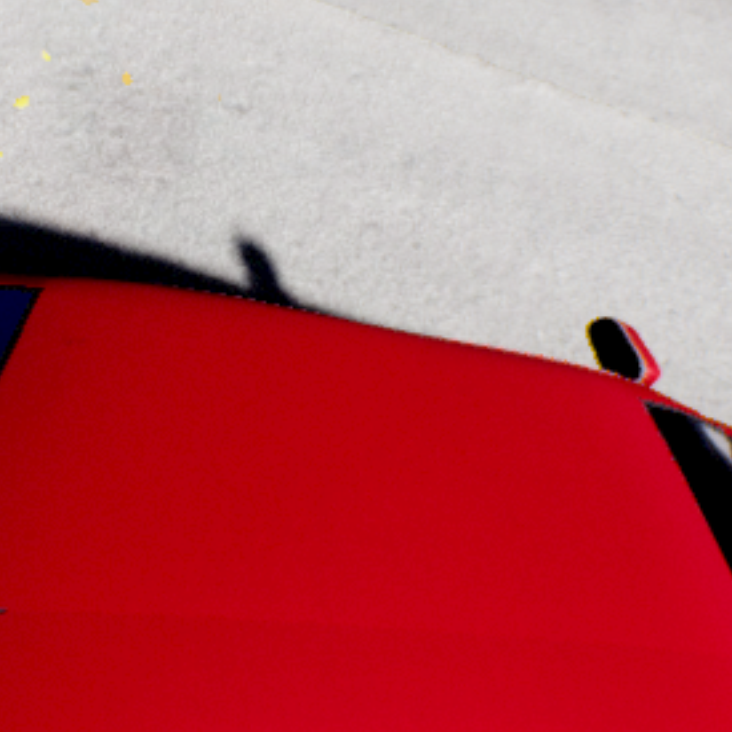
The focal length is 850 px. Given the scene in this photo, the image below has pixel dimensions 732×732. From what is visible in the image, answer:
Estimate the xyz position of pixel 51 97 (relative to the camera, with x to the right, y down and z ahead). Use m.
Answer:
(-1.46, -1.25, 3.65)

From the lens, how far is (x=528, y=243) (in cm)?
487

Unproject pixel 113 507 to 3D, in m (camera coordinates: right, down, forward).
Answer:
(-0.44, 0.24, 1.46)

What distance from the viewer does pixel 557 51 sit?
5873mm

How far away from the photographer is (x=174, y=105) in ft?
13.1

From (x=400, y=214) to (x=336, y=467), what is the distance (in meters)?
2.94

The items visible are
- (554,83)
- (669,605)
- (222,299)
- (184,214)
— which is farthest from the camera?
(554,83)

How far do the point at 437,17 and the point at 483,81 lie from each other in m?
0.54

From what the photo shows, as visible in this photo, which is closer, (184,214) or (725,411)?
(184,214)

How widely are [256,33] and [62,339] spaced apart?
3427 mm

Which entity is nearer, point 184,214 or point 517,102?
point 184,214

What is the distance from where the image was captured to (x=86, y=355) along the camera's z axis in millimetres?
1592

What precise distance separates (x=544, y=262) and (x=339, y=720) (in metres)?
3.70

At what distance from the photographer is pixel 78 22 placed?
153 inches

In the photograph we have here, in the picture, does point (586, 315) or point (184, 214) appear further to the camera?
point (586, 315)

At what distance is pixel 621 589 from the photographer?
6.40 ft

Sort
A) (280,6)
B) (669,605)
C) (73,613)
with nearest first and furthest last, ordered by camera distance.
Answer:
(73,613), (669,605), (280,6)

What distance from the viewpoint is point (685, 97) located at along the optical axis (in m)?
6.39

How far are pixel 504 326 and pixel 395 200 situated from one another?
825 mm

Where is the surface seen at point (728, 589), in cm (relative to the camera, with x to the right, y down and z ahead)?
(76, 46, 220)

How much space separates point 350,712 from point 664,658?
2.36ft

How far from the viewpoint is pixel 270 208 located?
4.05 meters

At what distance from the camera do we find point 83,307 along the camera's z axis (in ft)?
5.41
